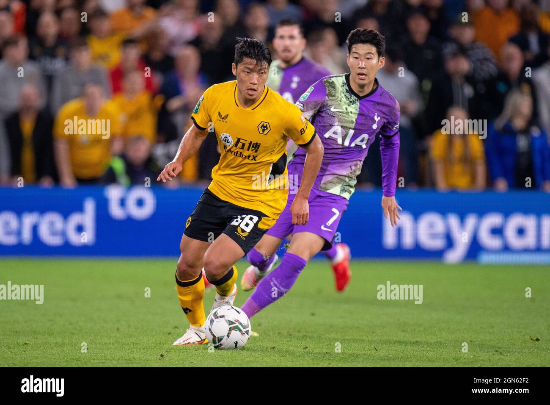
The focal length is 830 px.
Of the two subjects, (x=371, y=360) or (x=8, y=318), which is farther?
(x=8, y=318)

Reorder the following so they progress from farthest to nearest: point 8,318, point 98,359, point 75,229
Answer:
point 75,229 > point 8,318 > point 98,359

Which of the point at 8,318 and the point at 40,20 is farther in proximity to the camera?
the point at 40,20

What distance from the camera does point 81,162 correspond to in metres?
13.8

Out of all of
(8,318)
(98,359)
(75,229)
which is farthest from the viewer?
(75,229)

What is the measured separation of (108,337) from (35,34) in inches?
347

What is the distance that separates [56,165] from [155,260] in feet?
7.63

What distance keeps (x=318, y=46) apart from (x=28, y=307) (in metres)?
6.83

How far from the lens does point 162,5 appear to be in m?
15.3

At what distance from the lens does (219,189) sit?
6.89m

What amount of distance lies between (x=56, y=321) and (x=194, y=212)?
6.89 feet

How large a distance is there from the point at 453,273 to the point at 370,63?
572 cm

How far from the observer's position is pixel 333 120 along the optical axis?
7543 millimetres

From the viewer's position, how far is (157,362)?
19.4 feet

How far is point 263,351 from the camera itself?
21.3ft

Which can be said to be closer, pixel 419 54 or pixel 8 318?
pixel 8 318

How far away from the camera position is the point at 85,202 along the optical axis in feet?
42.7

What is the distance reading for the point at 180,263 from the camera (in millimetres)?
6746

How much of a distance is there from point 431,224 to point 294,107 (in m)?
7.03

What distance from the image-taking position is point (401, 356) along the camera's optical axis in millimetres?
6379

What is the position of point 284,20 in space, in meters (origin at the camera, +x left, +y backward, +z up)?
(-0.11, -9.15, 2.01)

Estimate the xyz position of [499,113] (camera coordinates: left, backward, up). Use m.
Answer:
(-3.87, -14.30, 1.53)

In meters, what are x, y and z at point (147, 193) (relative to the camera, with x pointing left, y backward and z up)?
(2.03, -13.13, 0.14)
